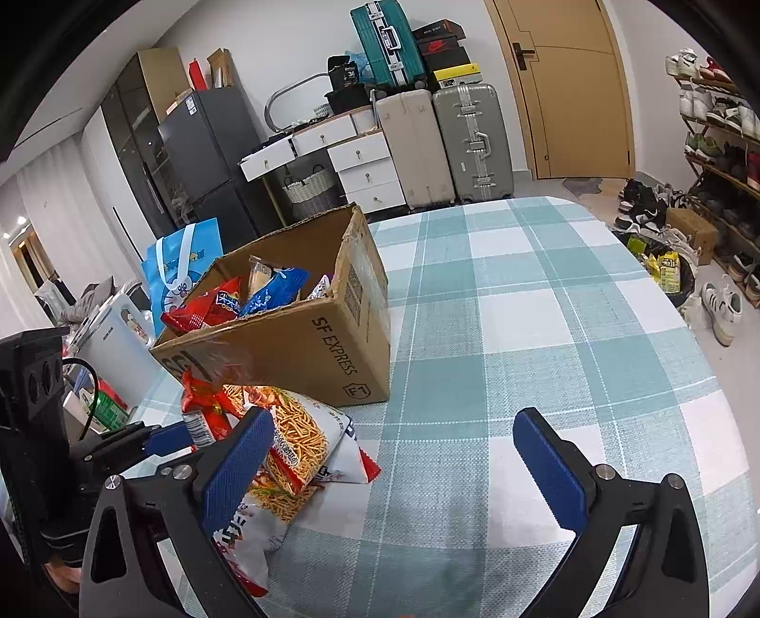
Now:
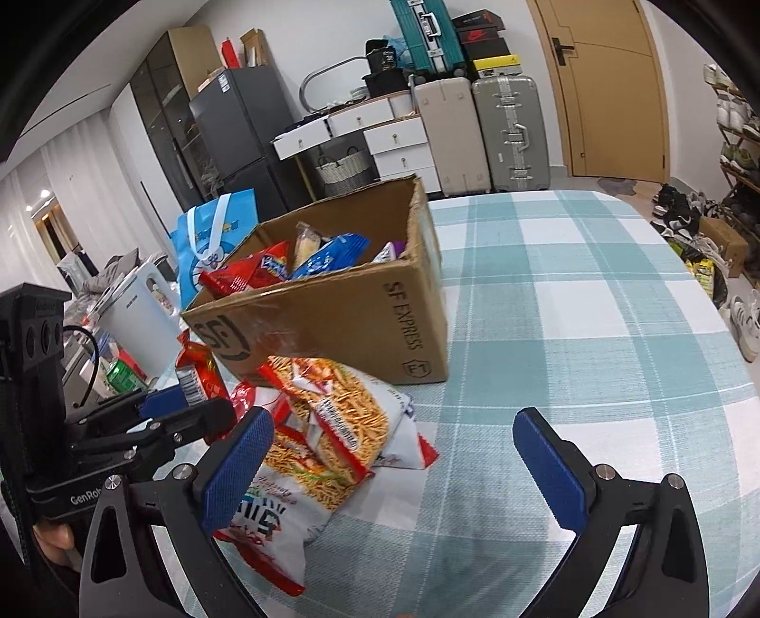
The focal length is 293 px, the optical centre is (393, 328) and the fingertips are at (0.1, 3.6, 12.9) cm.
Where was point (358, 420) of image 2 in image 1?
[297, 440]
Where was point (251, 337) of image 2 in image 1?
[210, 369]
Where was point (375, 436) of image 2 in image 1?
[313, 453]
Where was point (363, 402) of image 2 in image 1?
[303, 424]
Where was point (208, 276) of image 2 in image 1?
[168, 316]
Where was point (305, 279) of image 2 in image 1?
[246, 318]
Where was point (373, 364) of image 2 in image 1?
[317, 388]
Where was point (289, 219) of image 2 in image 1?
[243, 252]
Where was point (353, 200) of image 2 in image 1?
[299, 232]
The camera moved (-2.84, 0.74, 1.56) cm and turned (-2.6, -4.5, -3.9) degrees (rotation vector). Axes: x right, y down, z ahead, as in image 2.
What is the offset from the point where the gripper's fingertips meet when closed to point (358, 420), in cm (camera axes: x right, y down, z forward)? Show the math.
In image 1: (297, 440)
Lens distortion: too large to triangulate
Depth by eye ≈ 13.3 cm
Right of the camera ≈ -1.7 cm
Down from the camera ≈ 4.4 cm
Offset = (right, down, depth) - fingertips = (-1.7, 4.4, 13.3) - (0.1, 3.6, 12.9) = (-1.8, 0.8, 0.4) cm
Between the fingers? yes
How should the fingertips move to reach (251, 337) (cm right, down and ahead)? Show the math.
In image 1: (210, 369)
Lens distortion: too large to triangulate
Depth by eye ≈ 19.7 cm
Right of the camera ≈ -10.5 cm
Down from the camera ≈ 0.7 cm
Offset = (right, down, depth) - fingertips = (-10.5, 0.7, 19.7) - (0.1, 3.6, 12.9) = (-10.6, -2.9, 6.8) cm
Between the fingers? no
